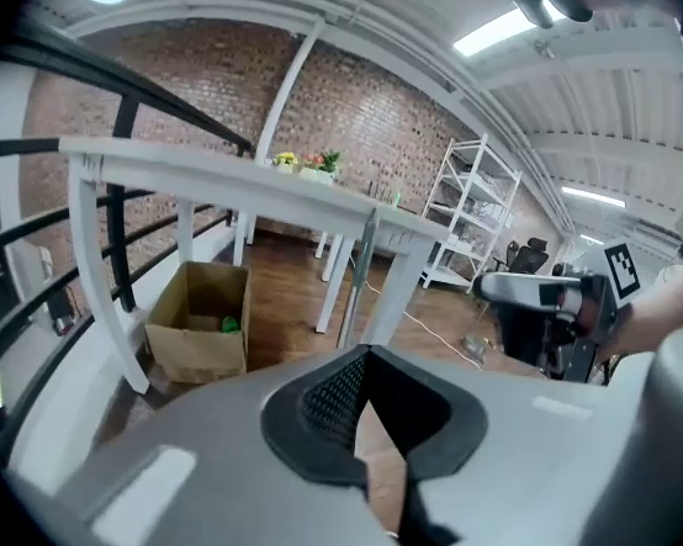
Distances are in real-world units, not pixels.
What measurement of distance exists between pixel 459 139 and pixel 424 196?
972mm

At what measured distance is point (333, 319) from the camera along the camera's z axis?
3.769ft

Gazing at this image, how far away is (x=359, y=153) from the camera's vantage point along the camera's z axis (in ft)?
5.79

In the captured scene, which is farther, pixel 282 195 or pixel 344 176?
pixel 344 176

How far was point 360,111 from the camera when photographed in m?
1.54

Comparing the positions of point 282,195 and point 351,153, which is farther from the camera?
point 351,153

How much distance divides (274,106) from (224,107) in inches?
21.42

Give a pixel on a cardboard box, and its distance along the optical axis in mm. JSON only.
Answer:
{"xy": [195, 316], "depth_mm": 804}

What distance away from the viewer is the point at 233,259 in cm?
139.2

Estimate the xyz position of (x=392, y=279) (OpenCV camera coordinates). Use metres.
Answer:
(0.107, 0.014, 0.382)

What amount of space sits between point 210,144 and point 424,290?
8.995 feet

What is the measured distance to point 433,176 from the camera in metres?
2.02

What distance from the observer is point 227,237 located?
1.54 meters

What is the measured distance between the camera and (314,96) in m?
1.41

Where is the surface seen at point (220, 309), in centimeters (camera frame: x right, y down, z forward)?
(-59.6, 18.6, 84.2)

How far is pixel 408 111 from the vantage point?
1598 millimetres

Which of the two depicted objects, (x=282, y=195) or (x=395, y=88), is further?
(x=395, y=88)

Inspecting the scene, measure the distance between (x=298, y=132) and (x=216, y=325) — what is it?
1.82 m
